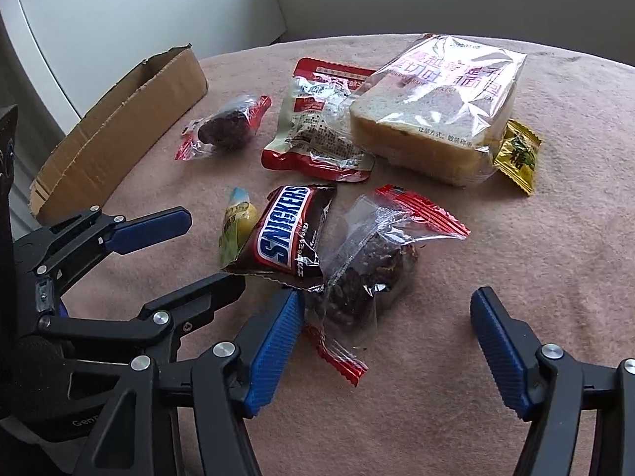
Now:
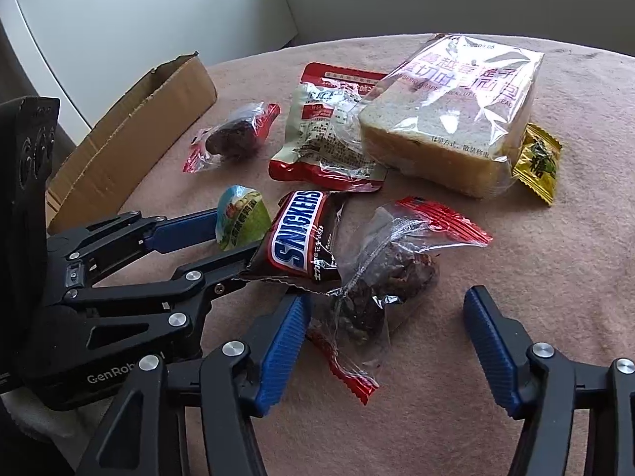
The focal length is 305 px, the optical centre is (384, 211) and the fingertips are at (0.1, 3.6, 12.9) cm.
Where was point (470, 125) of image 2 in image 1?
[455, 118]
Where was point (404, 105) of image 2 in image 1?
[393, 99]
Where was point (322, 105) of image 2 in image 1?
[314, 99]
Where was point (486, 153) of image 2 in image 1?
[470, 143]
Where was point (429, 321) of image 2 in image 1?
[415, 299]
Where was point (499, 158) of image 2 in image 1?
[482, 148]
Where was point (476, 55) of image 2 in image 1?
[462, 55]
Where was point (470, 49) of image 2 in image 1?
[456, 49]
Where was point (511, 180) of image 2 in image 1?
[492, 170]
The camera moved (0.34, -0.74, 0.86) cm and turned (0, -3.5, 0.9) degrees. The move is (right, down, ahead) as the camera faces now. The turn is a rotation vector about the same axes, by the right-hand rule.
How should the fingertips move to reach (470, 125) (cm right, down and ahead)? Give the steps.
Same point in image 1: (455, 118)
Lens distortion: small
Without the rotation = (455, 118) rotated by (0, 3.5, -0.9) degrees = (473, 115)
Parallax in y = 115 - 125 = -10 px
Pixels from centre = 115 - 211 = -96 px
Depth = (focal length · move down - pixels from centre · move ahead) / parallax = (305 · (-0.74) - (-96) · 0.86) / (-10) = (-225.7 - (-82.56)) / (-10) = -143.14 / (-10) = 14.3 cm
Right of the camera ≈ 4.3 cm
Down from the camera ≈ -4.3 cm
Offset = (right, down, depth) - fingertips = (4.3, -4.3, 14.3) - (0.1, 3.6, 12.9) = (4.2, -7.9, 1.4) cm
If I closed now, would that point be between the fingertips? no
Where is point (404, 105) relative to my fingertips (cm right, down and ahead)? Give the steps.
Same point in image 1: (393, 99)
Lens distortion: small
Without the rotation = (393, 99) rotated by (0, 3.5, -0.9) degrees = (410, 98)
Parallax in y = 98 - 105 = -7 px, too small to triangulate
Depth by eye ≈ 15.3 cm
Right of the camera ≈ 1.1 cm
Down from the camera ≈ -5.6 cm
Offset = (right, down, depth) - fingertips = (1.1, -5.6, 15.3) - (0.1, 3.6, 12.9) = (1.0, -9.2, 2.4) cm
If I closed now, would that point be between the fingertips? no
